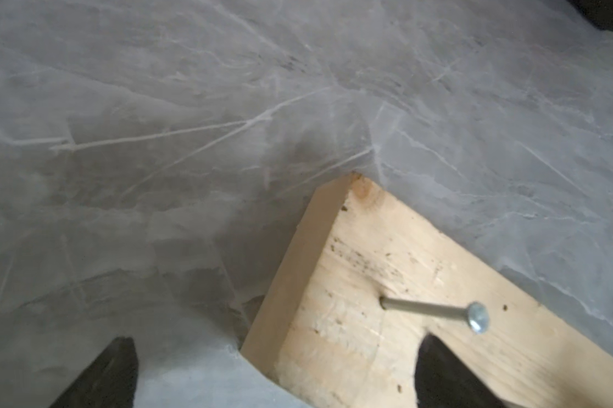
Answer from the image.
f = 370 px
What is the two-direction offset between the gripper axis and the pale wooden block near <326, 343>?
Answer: Right by 1.8 centimetres, then down by 2.6 centimetres
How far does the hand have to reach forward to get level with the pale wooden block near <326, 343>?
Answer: 2.4 centimetres
